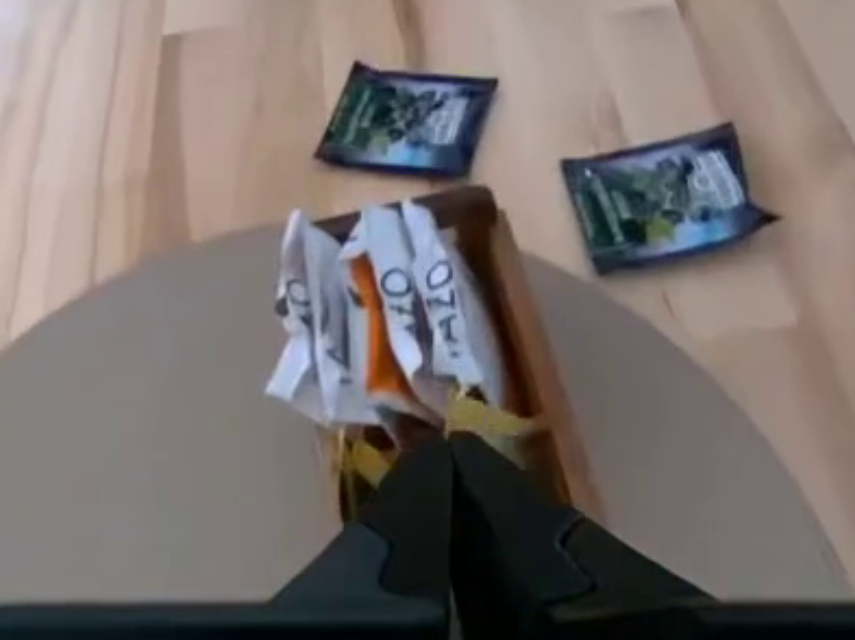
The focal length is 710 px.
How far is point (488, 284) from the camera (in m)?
0.245
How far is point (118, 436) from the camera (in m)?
0.283
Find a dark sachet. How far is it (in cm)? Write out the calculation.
Pixel: (662, 197)
Endpoints: (579, 217), (747, 180)
Size in the image = √((747 − 579)² + (217 − 180)²) = 172 px
True size ≈ 6.9 cm
Depth = focal length × true size / size in the image = 710 × 6.9 / 172 = 28.5 cm
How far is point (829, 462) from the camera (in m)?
0.241
